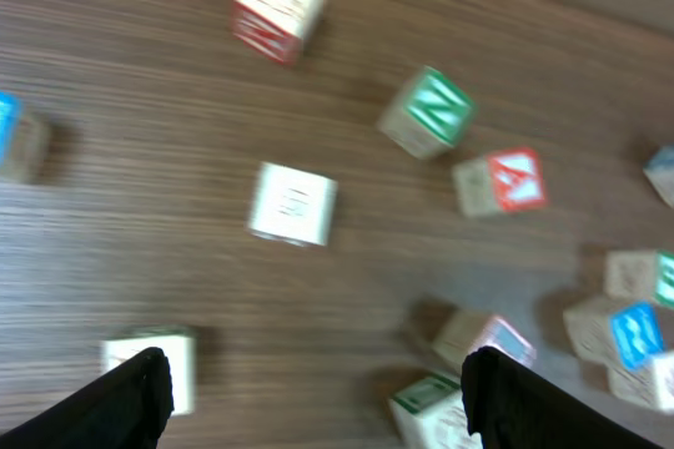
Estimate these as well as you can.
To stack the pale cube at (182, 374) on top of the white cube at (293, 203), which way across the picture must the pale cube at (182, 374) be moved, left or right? right
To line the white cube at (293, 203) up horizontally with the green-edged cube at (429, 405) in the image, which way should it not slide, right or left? left
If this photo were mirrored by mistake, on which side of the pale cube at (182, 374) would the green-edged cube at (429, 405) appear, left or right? left
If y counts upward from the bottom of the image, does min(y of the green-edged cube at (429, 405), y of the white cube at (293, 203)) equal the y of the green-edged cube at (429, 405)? yes
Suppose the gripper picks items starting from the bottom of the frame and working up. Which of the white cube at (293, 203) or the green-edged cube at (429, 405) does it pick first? the green-edged cube
